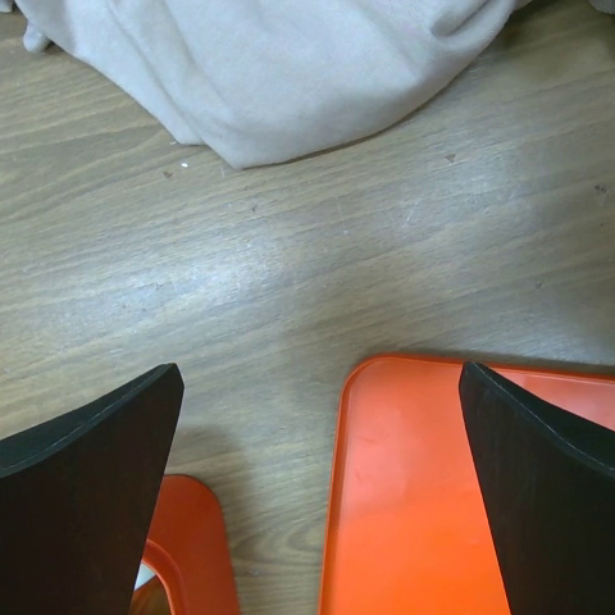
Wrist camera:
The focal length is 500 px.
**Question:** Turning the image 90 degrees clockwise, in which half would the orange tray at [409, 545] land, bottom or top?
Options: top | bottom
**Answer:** bottom

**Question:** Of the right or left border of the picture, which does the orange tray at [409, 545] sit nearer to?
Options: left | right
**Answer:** right

